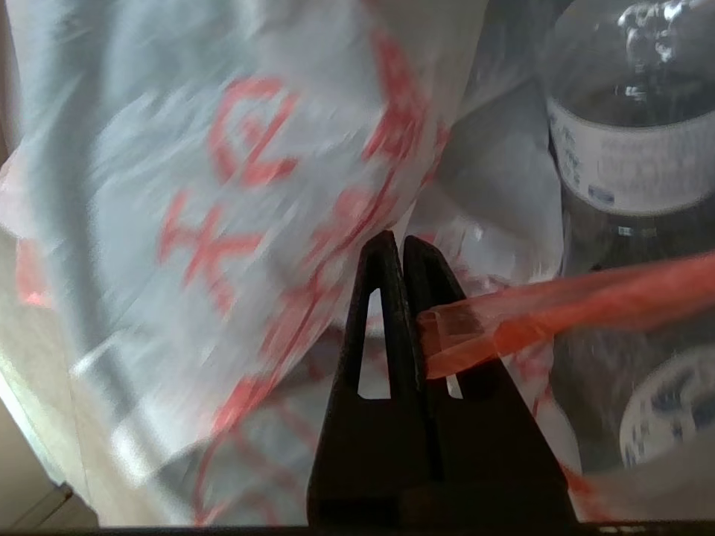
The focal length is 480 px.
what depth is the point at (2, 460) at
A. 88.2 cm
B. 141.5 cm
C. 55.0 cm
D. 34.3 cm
A
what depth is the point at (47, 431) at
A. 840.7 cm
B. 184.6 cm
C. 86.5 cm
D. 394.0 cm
C
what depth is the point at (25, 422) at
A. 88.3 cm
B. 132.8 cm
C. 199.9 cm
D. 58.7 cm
A
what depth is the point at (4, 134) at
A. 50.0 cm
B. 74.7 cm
A
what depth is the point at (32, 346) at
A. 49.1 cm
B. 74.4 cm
B
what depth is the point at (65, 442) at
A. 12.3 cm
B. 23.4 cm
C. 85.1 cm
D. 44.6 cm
C
